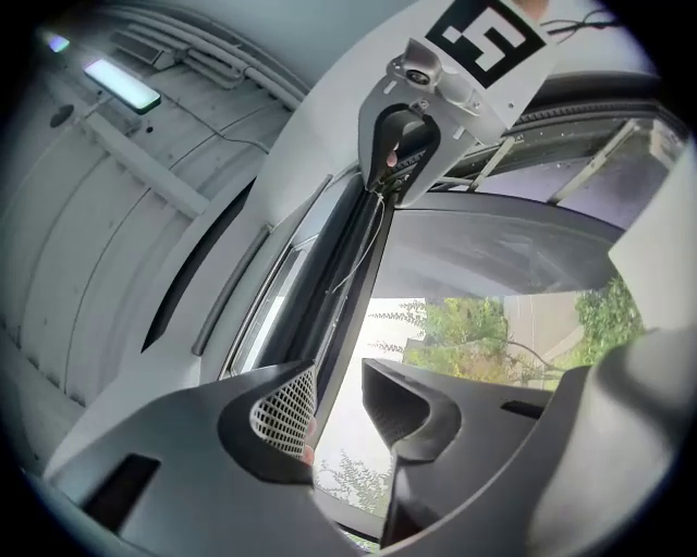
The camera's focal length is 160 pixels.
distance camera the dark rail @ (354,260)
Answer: ~279 mm
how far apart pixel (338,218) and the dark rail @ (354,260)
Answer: ~101 mm
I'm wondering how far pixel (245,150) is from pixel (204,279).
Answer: ~1146 mm
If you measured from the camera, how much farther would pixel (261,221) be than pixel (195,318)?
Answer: ~253 mm
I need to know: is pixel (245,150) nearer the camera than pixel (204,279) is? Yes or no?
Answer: No
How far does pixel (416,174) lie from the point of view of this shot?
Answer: ~132 mm
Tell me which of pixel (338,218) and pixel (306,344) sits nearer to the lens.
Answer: Pixel (306,344)
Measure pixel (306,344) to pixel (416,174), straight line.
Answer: ~241 mm
